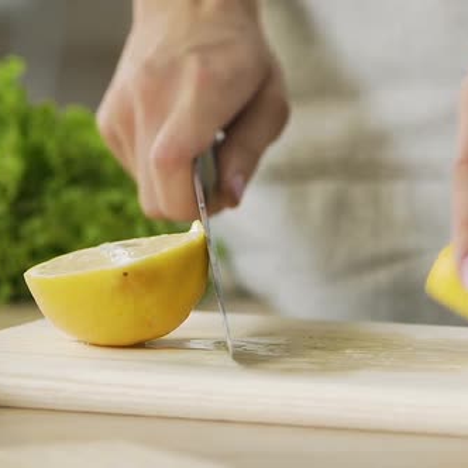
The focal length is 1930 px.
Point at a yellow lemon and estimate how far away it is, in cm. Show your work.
Position in the image: (123, 288)
Opposite edges: (38, 305), (207, 269)
Size in the image = sqrt((207 - 38)^2 + (305 - 269)^2) = 173 px
Real size: about 6.0 cm
Distance = focal length * real size / size in the image = 1930 * 6.0 / 173 = 66.9 cm
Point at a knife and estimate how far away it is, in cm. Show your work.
Position in the image: (203, 193)
Opposite edges: (209, 148), (231, 357)
Size in the image = sqrt((231 - 209)^2 + (357 - 148)^2) = 210 px
Real size: about 8.2 cm
Distance = focal length * real size / size in the image = 1930 * 8.2 / 210 = 75.4 cm
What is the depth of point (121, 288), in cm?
66.7
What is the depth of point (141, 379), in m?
0.629
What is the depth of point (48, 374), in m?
0.640
